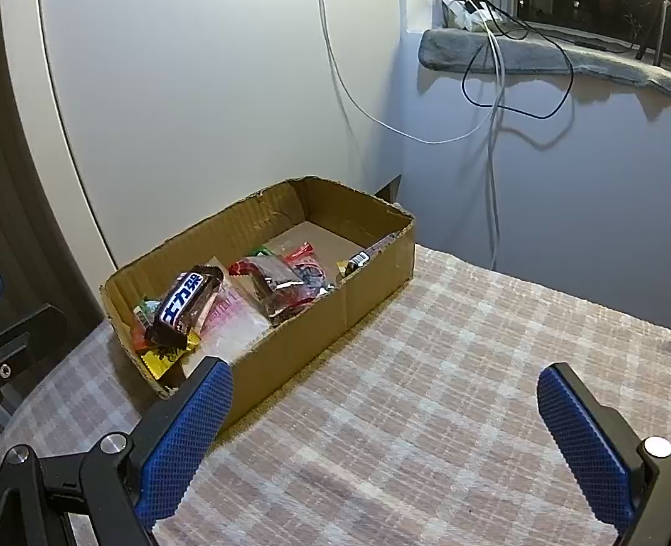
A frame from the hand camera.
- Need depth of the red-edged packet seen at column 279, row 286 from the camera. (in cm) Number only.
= 29.0
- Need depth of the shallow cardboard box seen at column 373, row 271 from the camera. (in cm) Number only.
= 30.7
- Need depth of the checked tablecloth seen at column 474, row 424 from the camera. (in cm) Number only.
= 24.4
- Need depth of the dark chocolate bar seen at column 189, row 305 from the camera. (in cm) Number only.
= 27.5
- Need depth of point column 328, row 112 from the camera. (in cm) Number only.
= 57.2
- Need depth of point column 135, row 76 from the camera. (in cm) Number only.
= 31.1
